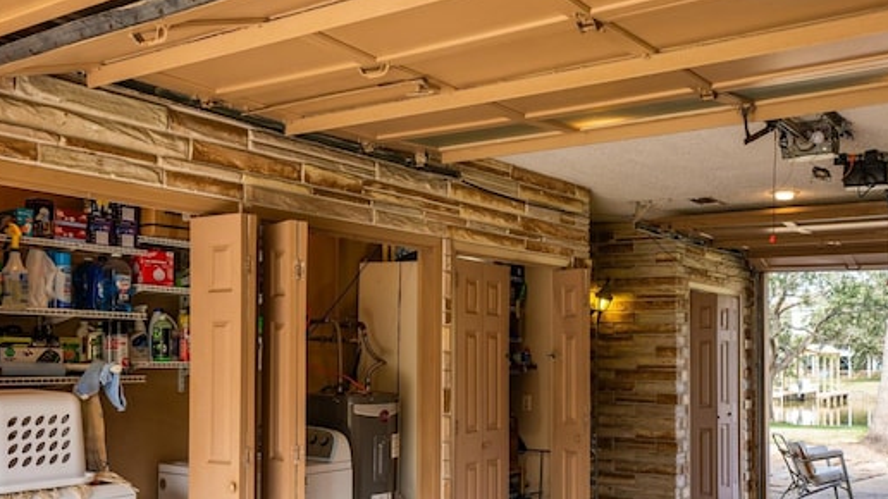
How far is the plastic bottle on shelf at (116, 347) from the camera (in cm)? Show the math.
Edges: (121, 320), (123, 369)
Actual span ≈ 24.8 cm
Apparent span = √((123 − 121)² + (369 − 320)²) = 49 px
Focal length ≈ 880 px
Depth = focal length × actual span / apparent span = 880 × 24.8 / 49 = 445.4 cm
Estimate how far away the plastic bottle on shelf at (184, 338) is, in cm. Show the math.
Edges: (183, 308), (184, 362)
Actual span ≈ 29.8 cm
Apparent span = √((184 − 183)² + (362 − 308)²) = 54 px
Depth = focal length × actual span / apparent span = 880 × 29.8 / 54 = 485.6 cm
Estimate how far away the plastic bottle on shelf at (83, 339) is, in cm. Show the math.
Edges: (82, 320), (85, 363)
Actual span ≈ 21.3 cm
Apparent span = √((85 − 82)² + (363 − 320)²) = 43 px
Depth = focal length × actual span / apparent span = 880 × 21.3 / 43 = 435.9 cm
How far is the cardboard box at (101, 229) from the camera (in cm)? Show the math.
Edges: (100, 211), (100, 245)
Actual span ≈ 16.8 cm
Apparent span = 245 − 211 = 34 px
Depth = focal length × actual span / apparent span = 880 × 16.8 / 34 = 434.8 cm
